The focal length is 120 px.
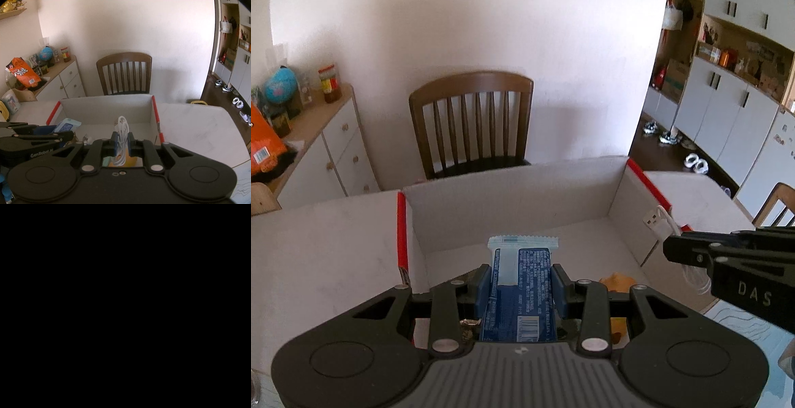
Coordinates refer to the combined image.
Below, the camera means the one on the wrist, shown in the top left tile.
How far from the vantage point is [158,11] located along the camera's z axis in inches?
24.66

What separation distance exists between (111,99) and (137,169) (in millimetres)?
261

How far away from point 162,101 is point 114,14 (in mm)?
963

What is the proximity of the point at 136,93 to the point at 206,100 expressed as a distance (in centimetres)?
130.7

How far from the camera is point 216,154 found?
24.3cm

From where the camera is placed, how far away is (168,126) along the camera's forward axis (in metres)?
0.34

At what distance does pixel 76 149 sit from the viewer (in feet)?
0.25

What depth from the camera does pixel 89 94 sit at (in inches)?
49.05

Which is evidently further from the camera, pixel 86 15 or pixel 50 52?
pixel 50 52

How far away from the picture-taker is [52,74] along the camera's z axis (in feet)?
2.42

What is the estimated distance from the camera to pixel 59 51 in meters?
0.93

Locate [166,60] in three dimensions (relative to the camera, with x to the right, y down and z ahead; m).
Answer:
(0.373, -0.404, 0.907)

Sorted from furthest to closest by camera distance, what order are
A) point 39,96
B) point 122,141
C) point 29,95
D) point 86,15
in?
point 86,15
point 39,96
point 29,95
point 122,141

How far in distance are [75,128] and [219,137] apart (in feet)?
1.37

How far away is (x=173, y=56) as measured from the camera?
86.8 centimetres

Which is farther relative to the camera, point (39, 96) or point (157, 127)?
point (39, 96)

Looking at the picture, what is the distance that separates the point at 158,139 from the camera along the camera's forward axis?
0.22 m

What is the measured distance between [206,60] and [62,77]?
125.9 cm

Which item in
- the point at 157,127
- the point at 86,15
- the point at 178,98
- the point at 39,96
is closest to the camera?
the point at 157,127

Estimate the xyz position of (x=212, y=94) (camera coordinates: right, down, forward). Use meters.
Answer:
(1.602, -0.236, 1.633)

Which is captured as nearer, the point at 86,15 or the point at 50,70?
the point at 86,15

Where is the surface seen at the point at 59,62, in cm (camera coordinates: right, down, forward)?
(-62.7, -44.4, 96.1)

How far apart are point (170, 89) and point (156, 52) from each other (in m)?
0.41
